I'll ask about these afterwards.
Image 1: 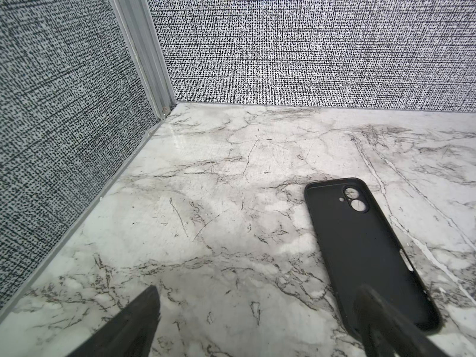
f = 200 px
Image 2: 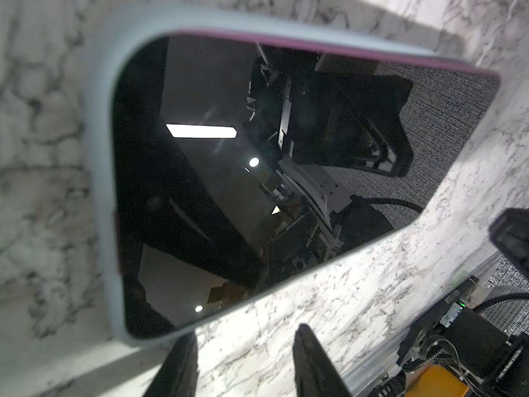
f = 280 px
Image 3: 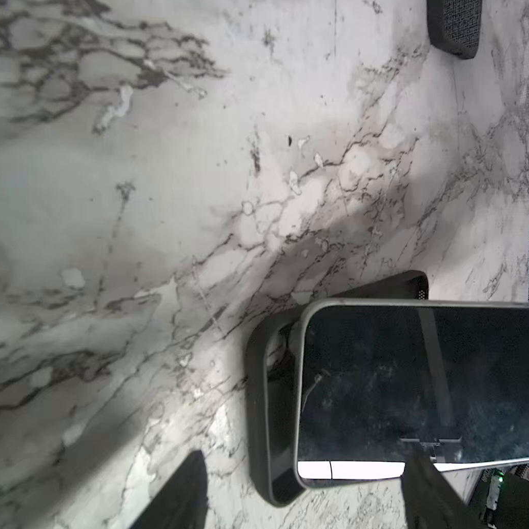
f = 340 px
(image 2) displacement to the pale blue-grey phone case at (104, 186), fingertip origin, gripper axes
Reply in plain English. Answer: It's 2.7 centimeters to the left, 6.2 centimeters up and 1.1 centimeters back.
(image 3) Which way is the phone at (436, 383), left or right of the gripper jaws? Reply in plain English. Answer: Confirmed: right.
